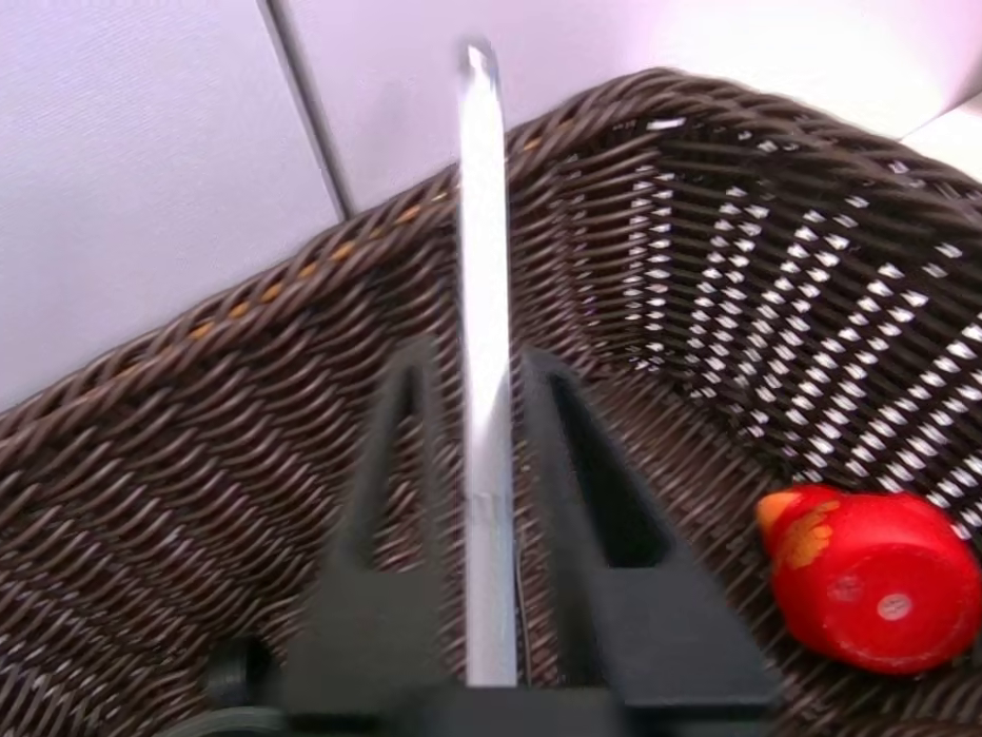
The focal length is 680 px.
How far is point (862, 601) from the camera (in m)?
0.170
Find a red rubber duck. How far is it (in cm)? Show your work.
Position in the image: (877, 579)
Edge pixels: (861, 668), (876, 492)
Size in the image = √((876 - 861)² + (668 - 492)²) = 177 px
Real size ≈ 4.5 cm
Depth = focal length × real size / size in the image = 680 × 4.5 / 177 = 17.3 cm
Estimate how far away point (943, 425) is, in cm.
17.0
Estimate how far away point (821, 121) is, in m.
0.173
